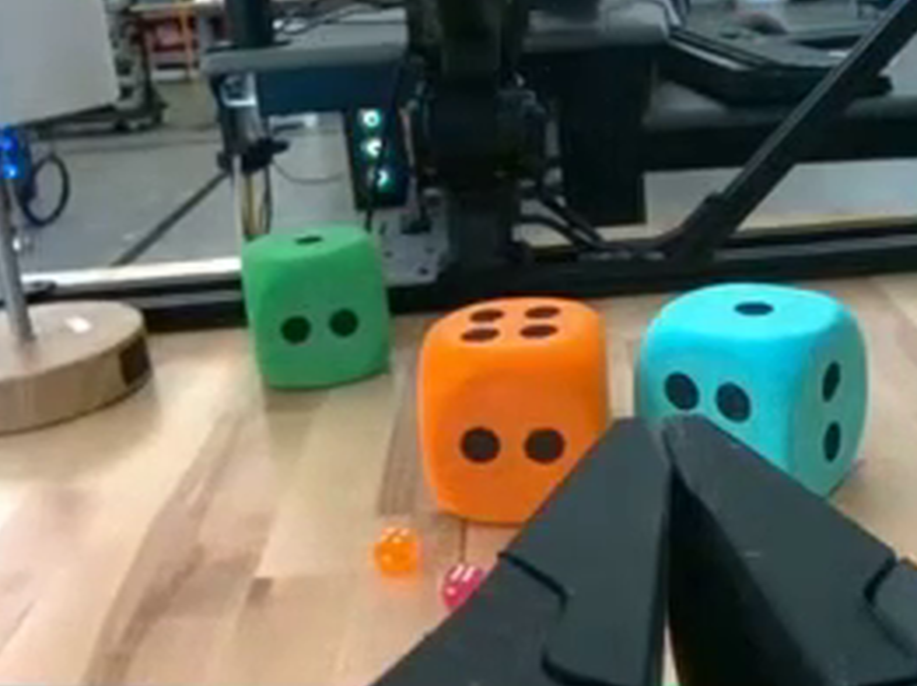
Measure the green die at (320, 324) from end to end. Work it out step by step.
True span ≈ 9.0 cm
Edges: (305, 232), (330, 384)
Span in pixels = √((330 − 305)² + (384 − 232)²) = 154 px
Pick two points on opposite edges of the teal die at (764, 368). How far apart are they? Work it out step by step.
True span ≈ 10.5 cm
Edges: (654, 322), (867, 412)
Span in pixels = √((867 − 654)² + (412 − 322)²) = 231 px
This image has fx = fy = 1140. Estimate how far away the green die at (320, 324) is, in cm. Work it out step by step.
Distance from the camera = focal length × true span ÷ span in pixels = 1140 × 9.0 ÷ 154 = 66.6 cm
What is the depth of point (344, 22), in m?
1.20
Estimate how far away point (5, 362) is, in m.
0.65
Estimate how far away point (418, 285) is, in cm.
77.4
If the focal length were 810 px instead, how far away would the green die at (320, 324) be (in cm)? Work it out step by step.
Distance from the camera = focal length × true span ÷ span in pixels = 810 × 9.0 ÷ 154 = 47.3 cm
